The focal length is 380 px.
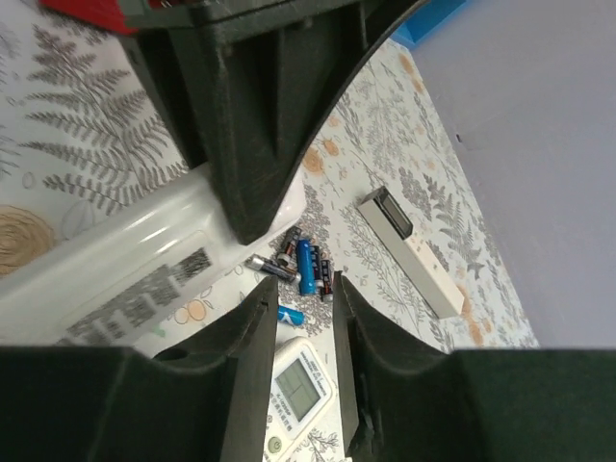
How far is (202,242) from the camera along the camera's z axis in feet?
0.47

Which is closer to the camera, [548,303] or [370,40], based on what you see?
[370,40]

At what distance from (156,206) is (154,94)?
0.04m

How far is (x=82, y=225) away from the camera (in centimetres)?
19.9

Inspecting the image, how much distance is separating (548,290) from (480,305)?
0.17m

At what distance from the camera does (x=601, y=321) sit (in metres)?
0.53

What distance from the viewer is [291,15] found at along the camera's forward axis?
4.04 inches

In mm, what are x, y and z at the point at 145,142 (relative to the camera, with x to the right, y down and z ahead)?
(-104, -59, 242)

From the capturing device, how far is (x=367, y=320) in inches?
3.79

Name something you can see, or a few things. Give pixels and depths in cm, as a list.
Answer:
- flat remote [299, 395]: 22.4 cm

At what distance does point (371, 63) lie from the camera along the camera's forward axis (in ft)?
1.69

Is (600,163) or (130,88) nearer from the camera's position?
(130,88)

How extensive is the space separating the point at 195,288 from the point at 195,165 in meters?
0.05

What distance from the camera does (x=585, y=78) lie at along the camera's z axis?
506 millimetres

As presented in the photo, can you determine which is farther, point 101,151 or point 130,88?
point 130,88

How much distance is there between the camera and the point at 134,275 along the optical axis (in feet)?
0.42

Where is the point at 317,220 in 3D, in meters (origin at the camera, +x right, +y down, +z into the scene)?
(0.007, -0.012, 0.324)

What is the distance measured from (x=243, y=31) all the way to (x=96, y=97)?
0.18m
